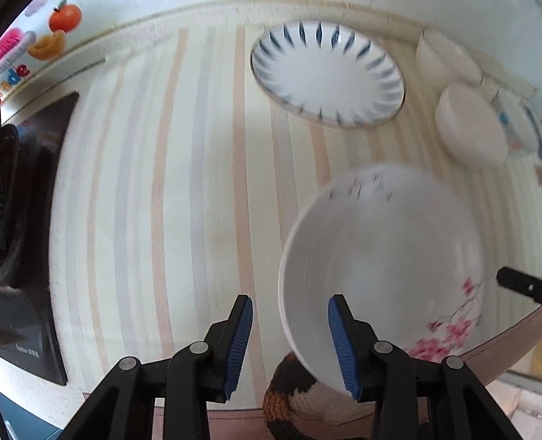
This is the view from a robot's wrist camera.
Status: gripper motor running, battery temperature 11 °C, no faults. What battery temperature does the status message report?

11 °C

Give me the range from the camera to the point at [87, 327]. Measure in inches.

Depth: 8.1in.

What's the z-distance of the point at [133, 307] from the camera? Measure in inches.

That's 8.5in.

Give me the depth of the blue-striped plate at [327, 73]. Measure in inches.

The depth is 10.8in.

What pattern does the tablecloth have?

It has thin, muted stripes on a pale background.

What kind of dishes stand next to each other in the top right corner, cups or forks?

Cups

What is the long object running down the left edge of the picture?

It is a black tray with a raised rim.

Work out how far the point at [102, 338] is from the camera's viewpoint. Measure in inches.

About 8.1in.

